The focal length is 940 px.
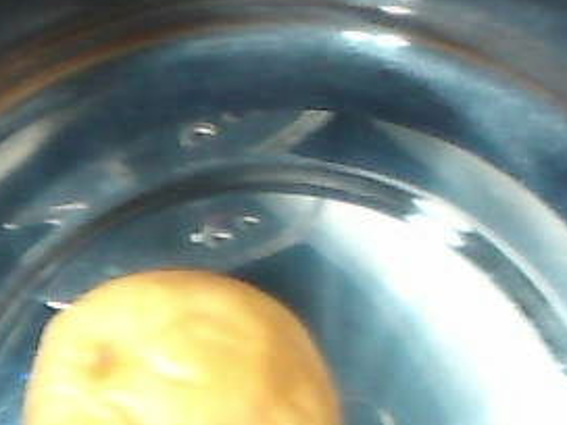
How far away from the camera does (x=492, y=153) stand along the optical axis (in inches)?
6.69

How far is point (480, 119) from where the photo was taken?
0.167m

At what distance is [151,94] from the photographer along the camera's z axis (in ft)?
0.556

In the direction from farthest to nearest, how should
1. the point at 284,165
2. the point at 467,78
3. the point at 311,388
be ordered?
the point at 284,165, the point at 467,78, the point at 311,388

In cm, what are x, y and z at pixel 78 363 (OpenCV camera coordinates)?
(-2.9, 2.1, 13.1)

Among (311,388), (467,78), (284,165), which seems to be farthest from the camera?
(284,165)

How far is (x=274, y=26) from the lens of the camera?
6.43 inches

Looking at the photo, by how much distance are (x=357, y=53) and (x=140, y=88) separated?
0.039m

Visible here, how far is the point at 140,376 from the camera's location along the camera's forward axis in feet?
0.417

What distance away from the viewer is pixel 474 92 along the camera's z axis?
0.164 m

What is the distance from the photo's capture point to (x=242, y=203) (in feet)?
0.618

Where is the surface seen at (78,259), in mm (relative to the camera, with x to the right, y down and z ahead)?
(-40, 9, 183)

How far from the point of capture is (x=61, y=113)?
0.167 meters

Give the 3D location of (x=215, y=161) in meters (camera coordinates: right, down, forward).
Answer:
(-0.013, -0.010, 0.181)

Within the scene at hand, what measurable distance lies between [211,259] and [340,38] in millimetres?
52

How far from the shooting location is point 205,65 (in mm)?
167

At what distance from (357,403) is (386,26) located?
0.243ft

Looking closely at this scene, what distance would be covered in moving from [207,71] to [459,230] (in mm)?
57

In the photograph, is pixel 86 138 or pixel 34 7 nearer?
pixel 34 7

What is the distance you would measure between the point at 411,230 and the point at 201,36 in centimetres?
5.7

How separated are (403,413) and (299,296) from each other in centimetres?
3.1

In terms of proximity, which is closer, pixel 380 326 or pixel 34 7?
pixel 34 7
